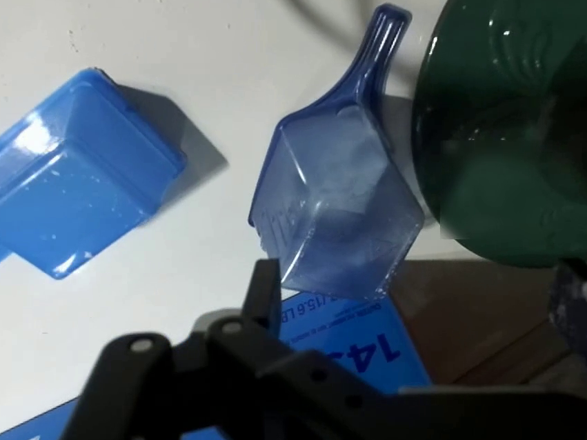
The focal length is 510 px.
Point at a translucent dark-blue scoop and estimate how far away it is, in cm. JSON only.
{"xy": [337, 198], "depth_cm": 19.9}
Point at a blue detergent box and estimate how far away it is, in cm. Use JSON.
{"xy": [354, 339], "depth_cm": 26.5}
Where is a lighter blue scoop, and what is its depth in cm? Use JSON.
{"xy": [65, 178], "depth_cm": 19.3}
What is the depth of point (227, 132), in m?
0.248
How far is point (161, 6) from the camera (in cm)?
21.0
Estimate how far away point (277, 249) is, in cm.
22.7
